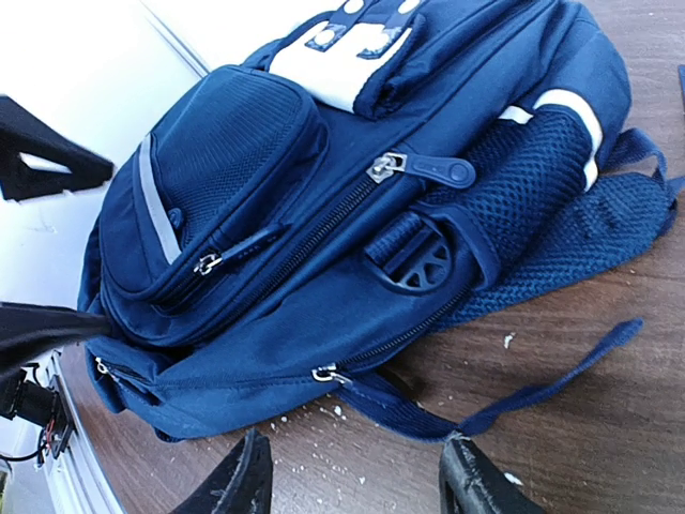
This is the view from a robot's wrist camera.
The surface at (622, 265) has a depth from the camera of 15.0cm.
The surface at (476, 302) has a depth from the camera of 16.7cm.
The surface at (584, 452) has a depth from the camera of 11.6cm.
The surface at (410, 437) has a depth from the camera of 15.2cm.
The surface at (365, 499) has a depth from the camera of 15.5cm.
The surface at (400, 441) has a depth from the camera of 16.6cm.
